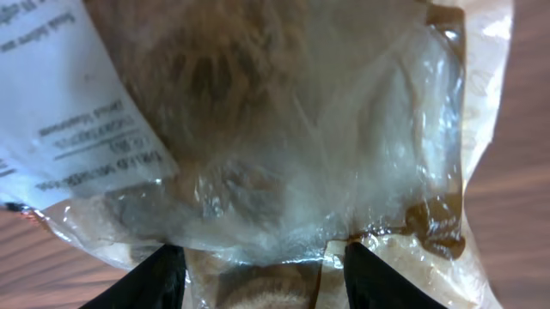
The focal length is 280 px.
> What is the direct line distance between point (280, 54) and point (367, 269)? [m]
approx. 0.063 m
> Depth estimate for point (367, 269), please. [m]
approx. 0.075 m
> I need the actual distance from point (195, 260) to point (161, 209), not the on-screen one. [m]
approx. 0.026 m
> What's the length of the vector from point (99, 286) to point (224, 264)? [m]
approx. 0.074 m
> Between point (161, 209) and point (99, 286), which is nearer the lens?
point (161, 209)
